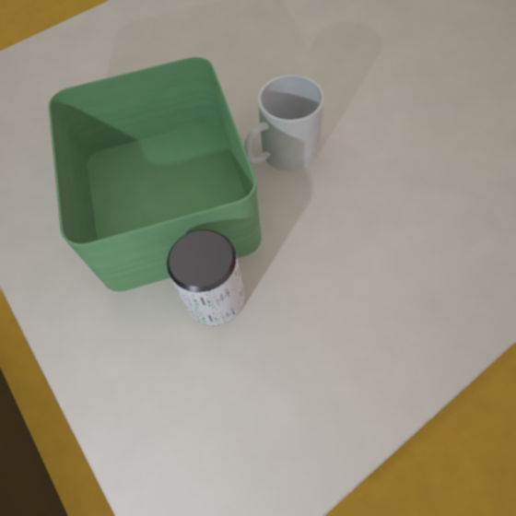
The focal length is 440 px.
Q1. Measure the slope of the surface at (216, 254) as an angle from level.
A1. About 0°.

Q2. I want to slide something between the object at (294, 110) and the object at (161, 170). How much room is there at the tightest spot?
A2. About 0.8 centimetres.

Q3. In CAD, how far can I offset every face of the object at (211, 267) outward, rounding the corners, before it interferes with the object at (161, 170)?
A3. About 1.0 centimetres.

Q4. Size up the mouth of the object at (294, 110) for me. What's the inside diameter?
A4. About 7.9 centimetres.

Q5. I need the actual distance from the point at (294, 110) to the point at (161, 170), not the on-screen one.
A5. About 21.5 centimetres.

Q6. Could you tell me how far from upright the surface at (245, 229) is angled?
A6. About 0°.

